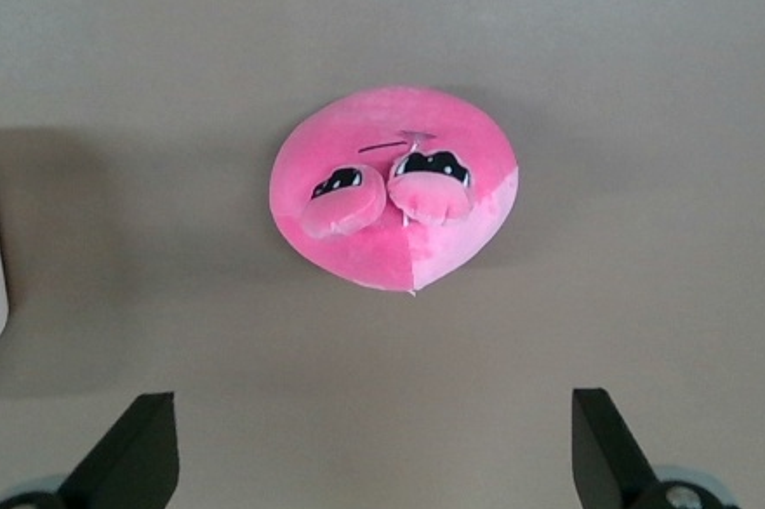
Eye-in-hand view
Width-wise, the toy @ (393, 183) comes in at 16.5 cm.
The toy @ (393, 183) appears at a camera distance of 42.1 cm.
